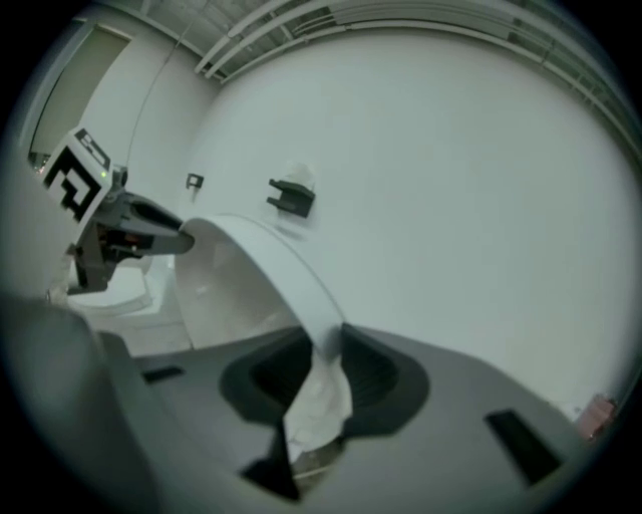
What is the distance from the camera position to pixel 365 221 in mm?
478

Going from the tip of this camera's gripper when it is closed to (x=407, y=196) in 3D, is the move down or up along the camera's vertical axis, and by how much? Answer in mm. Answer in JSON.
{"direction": "up", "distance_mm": 231}

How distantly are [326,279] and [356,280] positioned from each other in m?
0.108

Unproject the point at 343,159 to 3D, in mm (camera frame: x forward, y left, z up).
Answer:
(512, -72, 353)

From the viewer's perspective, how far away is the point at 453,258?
0.366 metres

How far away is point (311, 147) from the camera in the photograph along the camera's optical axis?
57.1 centimetres

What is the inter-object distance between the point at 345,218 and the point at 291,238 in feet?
0.762

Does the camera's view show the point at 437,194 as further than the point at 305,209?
No

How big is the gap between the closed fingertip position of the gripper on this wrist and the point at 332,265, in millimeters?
417

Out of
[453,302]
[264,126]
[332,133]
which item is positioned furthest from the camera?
[264,126]

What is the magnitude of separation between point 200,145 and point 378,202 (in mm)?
2009

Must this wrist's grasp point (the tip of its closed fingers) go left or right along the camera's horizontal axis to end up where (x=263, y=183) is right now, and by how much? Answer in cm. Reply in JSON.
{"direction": "left", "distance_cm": 29.5}

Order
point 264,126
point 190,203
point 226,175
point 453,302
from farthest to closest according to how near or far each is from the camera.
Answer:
1. point 190,203
2. point 226,175
3. point 264,126
4. point 453,302

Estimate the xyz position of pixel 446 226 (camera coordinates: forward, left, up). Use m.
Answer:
(0.376, -0.367, 0.079)

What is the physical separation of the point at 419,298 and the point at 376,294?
0.442 ft

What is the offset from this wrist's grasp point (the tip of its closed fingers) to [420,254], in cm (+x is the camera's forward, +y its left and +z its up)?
(30.2, -29.6, 4.8)

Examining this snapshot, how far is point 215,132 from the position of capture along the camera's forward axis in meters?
1.032

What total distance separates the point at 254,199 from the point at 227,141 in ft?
2.429

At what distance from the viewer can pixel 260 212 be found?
26.60 inches

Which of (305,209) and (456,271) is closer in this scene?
(456,271)

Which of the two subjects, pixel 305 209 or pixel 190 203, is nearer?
pixel 305 209

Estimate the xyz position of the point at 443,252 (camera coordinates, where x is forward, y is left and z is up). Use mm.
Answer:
(380, -355, 1)

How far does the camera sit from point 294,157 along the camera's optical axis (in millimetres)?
606

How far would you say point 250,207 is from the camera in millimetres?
709

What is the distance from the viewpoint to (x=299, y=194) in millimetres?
539

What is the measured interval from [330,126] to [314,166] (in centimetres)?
20.2

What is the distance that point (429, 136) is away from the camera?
38.4cm
